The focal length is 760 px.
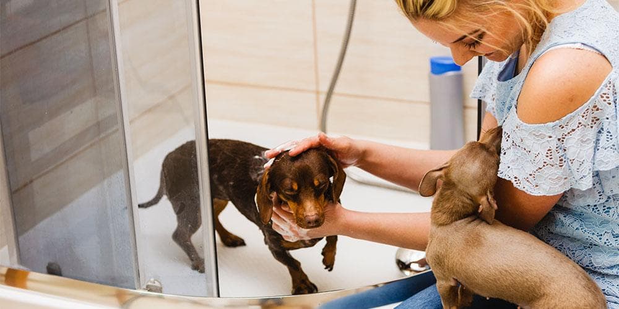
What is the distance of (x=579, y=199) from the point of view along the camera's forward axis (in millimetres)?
1274

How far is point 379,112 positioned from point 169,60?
3.70ft

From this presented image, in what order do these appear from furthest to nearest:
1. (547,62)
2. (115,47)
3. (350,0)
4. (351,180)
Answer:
1. (350,0)
2. (351,180)
3. (115,47)
4. (547,62)

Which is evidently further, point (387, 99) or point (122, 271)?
point (387, 99)

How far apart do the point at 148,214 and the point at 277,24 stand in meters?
1.08

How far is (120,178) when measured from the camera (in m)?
1.57

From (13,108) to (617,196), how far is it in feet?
3.85

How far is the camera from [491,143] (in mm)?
1336

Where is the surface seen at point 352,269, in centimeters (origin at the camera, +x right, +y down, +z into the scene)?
(11, 28, 186)

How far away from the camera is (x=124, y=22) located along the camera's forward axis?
1438 millimetres

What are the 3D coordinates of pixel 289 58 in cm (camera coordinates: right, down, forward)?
(-7, -32, 252)

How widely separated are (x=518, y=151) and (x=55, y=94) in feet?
2.97

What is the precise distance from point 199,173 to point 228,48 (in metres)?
1.12

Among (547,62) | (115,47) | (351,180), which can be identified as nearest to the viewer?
(547,62)

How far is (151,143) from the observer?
5.03 feet

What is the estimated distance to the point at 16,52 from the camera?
152 centimetres

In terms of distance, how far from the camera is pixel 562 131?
1.18 metres

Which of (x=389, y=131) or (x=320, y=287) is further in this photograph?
(x=389, y=131)

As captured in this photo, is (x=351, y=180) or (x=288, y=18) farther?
(x=288, y=18)

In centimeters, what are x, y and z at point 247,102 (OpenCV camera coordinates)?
(-21, -18, 261)

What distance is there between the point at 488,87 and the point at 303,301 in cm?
59

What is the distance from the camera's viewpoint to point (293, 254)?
1.85 metres

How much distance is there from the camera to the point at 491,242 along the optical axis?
50.7 inches
